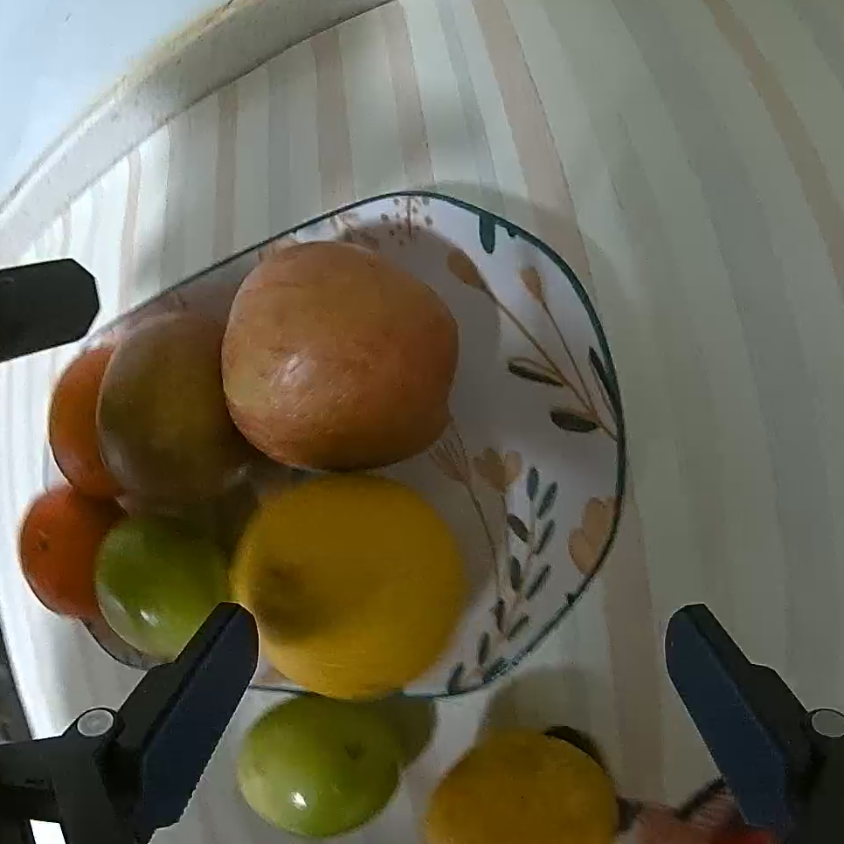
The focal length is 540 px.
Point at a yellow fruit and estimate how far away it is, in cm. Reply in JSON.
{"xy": [349, 574], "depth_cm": 13.2}
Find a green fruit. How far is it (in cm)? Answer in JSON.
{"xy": [320, 763], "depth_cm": 14.3}
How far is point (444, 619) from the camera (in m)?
0.141
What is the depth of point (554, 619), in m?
0.137
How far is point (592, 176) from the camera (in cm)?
16.4
